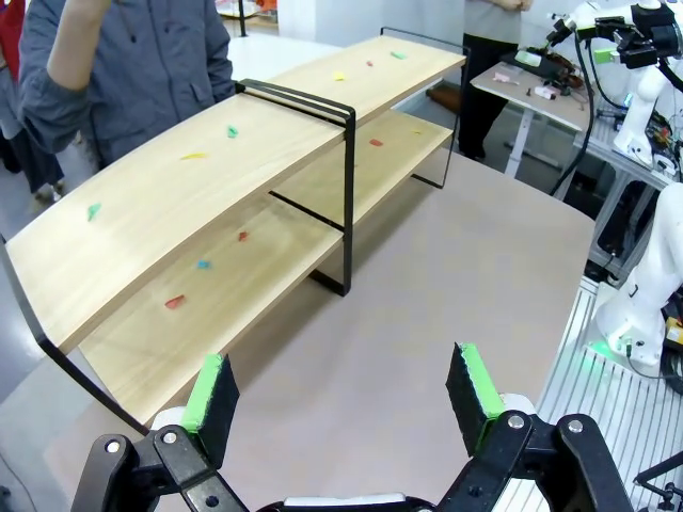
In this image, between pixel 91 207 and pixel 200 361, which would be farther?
pixel 200 361

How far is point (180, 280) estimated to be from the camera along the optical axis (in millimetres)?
522

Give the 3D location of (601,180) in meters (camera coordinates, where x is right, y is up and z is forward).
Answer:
(1.631, 0.507, 2.018)

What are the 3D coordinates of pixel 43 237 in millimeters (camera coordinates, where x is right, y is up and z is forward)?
(-313, 25, 320)

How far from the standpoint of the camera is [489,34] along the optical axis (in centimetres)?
192.2

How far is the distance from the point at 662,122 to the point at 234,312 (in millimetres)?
2673

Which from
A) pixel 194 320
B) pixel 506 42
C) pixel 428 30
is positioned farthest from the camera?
pixel 428 30

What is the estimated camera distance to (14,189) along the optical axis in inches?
82.98

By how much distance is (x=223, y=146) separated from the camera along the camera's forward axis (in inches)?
16.62

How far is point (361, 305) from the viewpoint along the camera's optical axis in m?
0.694

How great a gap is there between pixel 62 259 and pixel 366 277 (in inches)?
21.12

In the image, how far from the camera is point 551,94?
1.617 metres

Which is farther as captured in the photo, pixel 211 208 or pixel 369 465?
pixel 369 465

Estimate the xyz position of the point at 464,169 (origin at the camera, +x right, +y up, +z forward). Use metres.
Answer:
(0.331, 0.249, 0.988)

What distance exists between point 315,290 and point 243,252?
195mm

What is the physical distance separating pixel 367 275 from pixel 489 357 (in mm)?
274

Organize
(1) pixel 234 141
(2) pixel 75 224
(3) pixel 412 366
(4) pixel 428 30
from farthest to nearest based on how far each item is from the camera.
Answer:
(4) pixel 428 30
(3) pixel 412 366
(1) pixel 234 141
(2) pixel 75 224

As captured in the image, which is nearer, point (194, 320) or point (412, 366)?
point (194, 320)

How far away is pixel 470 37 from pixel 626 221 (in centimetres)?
149.9

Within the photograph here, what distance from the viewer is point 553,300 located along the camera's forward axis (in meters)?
0.701

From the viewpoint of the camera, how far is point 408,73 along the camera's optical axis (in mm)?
582

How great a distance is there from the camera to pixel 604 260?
6.051ft

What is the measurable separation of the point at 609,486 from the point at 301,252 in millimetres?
515
